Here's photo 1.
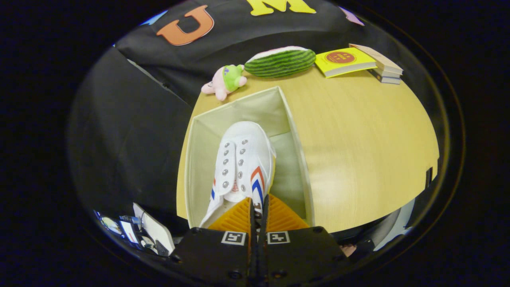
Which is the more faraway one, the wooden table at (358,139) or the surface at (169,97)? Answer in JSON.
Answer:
{"answer": "surface at (169,97)"}
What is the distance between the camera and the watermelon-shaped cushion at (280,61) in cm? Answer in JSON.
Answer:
{"answer_cm": 36.1}
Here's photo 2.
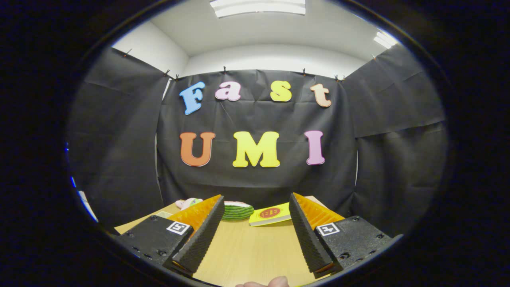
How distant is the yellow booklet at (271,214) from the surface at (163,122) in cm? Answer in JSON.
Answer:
{"answer_cm": 118.1}
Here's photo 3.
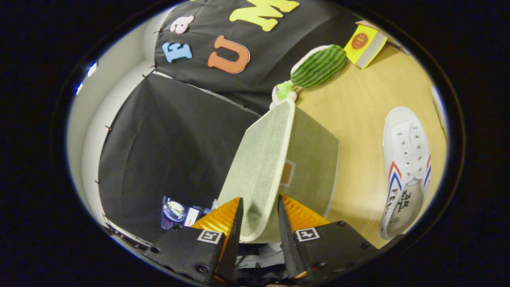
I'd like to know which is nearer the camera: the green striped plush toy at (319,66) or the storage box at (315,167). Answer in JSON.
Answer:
{"answer": "storage box"}
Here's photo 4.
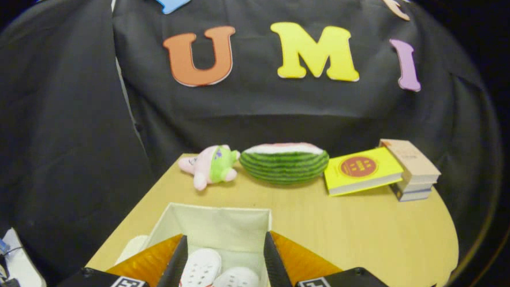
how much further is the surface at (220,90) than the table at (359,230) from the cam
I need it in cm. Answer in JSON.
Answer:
{"answer_cm": 34.9}
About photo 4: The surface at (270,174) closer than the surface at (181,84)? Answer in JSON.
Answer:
{"answer": true}
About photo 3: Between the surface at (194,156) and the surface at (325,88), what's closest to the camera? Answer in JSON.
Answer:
{"answer": "surface at (325,88)"}
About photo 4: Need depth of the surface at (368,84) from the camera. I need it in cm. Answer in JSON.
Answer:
{"answer_cm": 64.3}
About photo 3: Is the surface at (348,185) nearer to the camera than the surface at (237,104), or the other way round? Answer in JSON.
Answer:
{"answer": "surface at (348,185)"}
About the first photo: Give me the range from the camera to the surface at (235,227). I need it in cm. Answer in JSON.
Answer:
{"answer_cm": 8.0}
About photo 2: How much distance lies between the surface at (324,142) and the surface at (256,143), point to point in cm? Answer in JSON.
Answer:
{"answer_cm": 52.8}
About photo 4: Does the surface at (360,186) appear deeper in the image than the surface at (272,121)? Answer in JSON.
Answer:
{"answer": false}
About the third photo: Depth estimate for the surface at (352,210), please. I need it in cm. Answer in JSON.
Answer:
{"answer_cm": 15.1}
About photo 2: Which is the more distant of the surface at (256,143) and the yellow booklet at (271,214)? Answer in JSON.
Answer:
{"answer": "surface at (256,143)"}
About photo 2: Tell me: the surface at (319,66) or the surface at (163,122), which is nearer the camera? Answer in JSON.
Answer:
{"answer": "surface at (163,122)"}
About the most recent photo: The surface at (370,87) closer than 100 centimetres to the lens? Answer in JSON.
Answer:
{"answer": true}
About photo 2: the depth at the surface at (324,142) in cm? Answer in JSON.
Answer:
{"answer_cm": 90.4}
